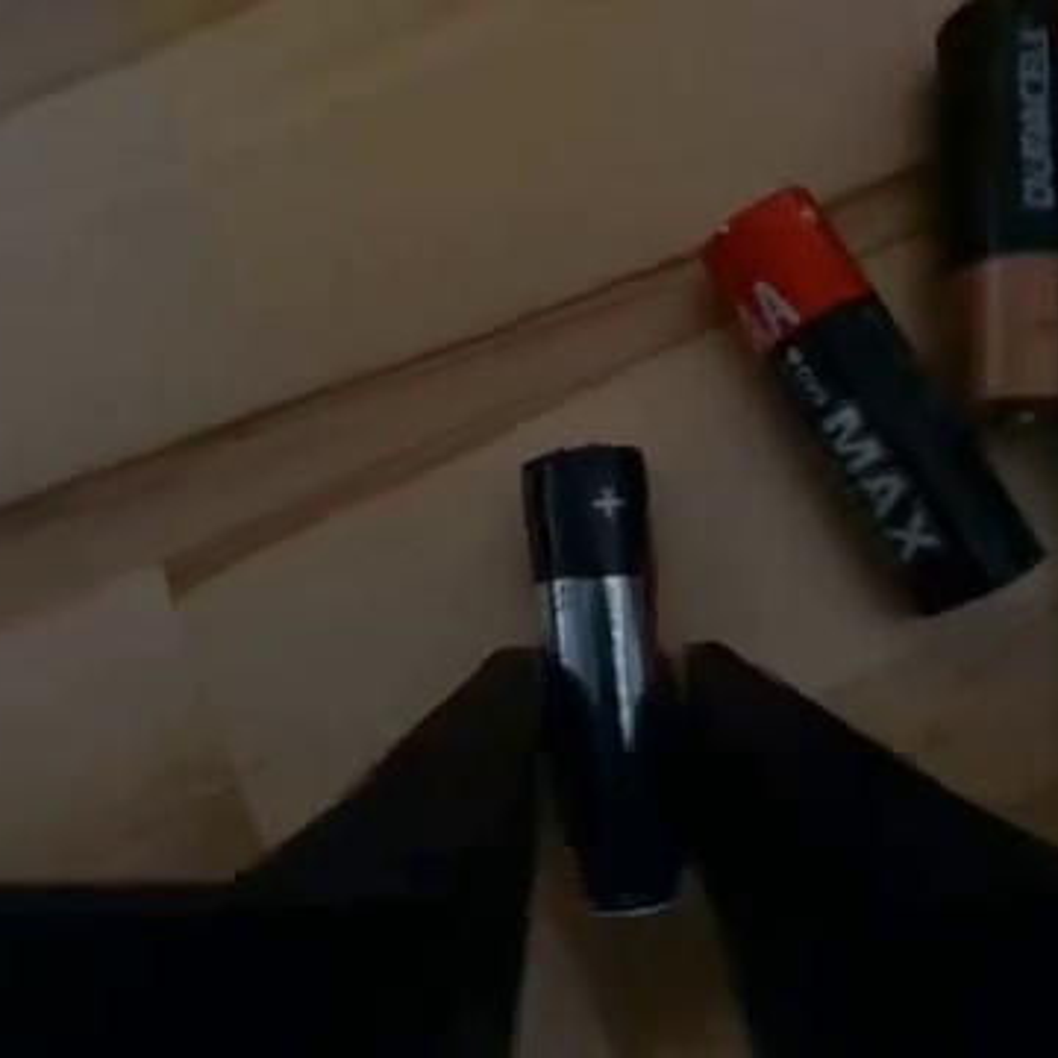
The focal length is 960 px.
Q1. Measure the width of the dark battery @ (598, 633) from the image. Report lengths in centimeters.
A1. 1.2 centimeters

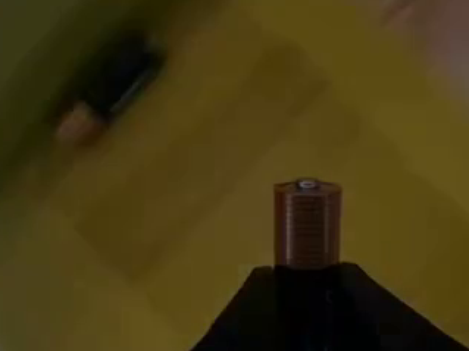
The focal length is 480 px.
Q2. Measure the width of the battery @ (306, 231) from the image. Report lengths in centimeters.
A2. 1.5 centimeters

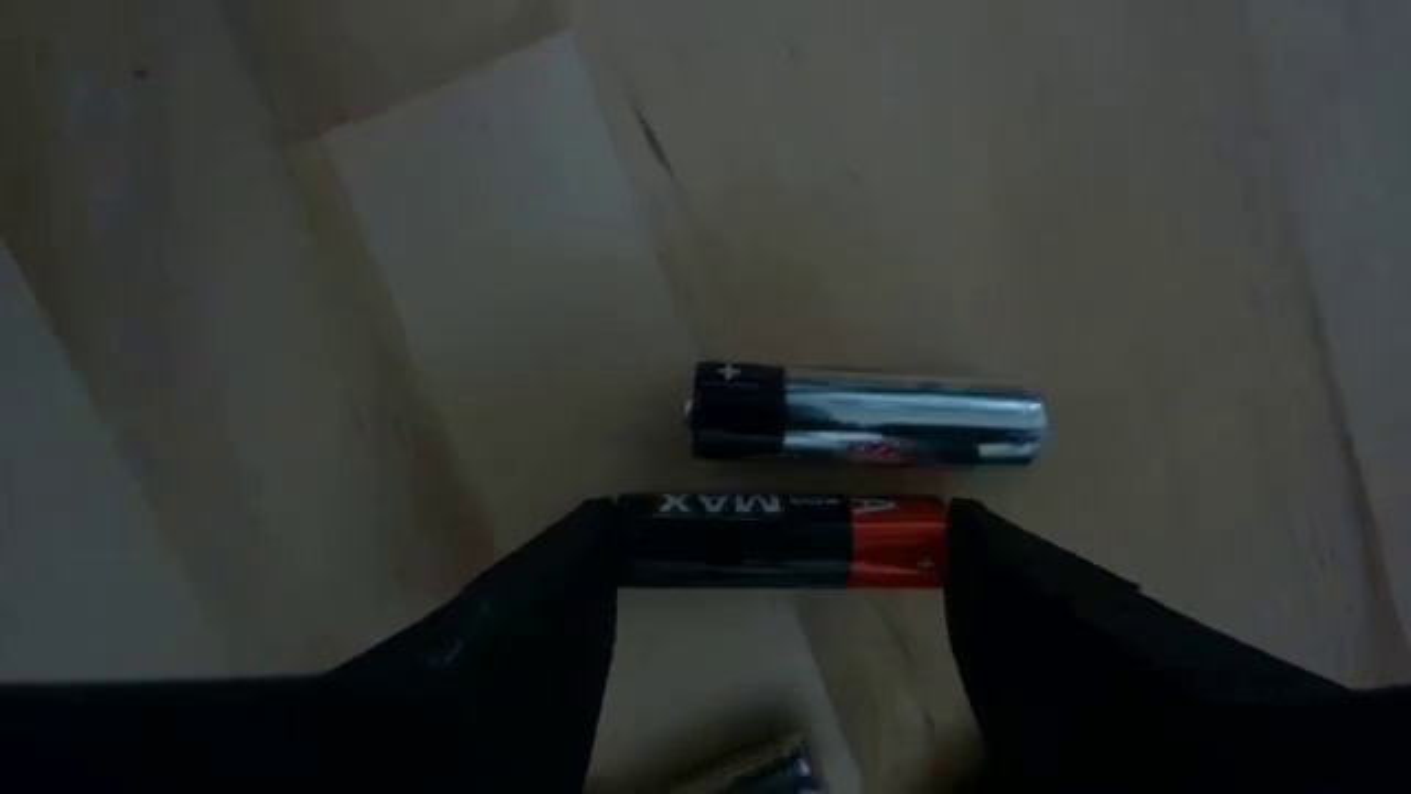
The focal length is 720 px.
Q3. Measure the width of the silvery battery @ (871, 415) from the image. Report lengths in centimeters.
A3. 1.2 centimeters

